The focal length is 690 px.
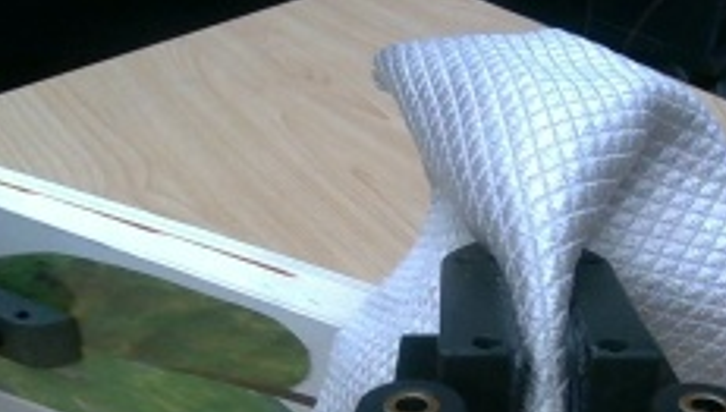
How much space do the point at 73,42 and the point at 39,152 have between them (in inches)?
23.10

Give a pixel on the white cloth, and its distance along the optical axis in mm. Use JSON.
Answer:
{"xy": [589, 143], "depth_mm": 91}

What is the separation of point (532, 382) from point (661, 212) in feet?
0.13

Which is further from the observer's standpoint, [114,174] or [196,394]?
[114,174]

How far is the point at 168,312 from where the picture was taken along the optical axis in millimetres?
187

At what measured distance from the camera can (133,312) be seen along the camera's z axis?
19.2 centimetres

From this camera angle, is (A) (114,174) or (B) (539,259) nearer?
(B) (539,259)

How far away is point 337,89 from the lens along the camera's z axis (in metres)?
0.53

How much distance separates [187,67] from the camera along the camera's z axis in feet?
1.89

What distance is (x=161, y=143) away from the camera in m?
0.49

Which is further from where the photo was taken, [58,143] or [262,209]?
[58,143]

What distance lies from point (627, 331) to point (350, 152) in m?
0.39

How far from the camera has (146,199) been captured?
43.6 cm

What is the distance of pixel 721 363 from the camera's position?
101 mm

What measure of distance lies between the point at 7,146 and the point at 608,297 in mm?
498

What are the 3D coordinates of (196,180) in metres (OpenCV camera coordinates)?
(-0.102, -0.015, 0.446)

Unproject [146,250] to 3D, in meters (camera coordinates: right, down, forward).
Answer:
(-0.053, 0.011, 0.179)

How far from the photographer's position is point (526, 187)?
91 millimetres
